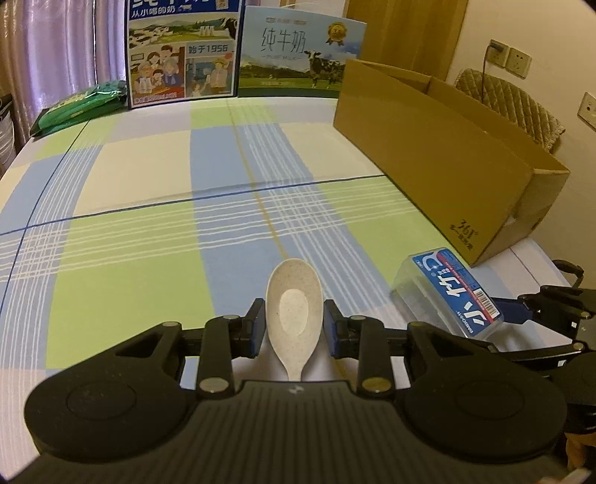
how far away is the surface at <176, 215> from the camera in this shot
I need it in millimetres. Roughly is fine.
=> 260 mm
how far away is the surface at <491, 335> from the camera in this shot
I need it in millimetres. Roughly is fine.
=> 203 mm
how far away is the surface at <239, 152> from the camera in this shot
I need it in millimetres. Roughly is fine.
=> 355 mm
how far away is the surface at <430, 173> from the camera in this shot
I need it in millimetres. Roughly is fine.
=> 291 mm
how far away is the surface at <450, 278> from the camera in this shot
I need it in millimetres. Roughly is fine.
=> 178 mm
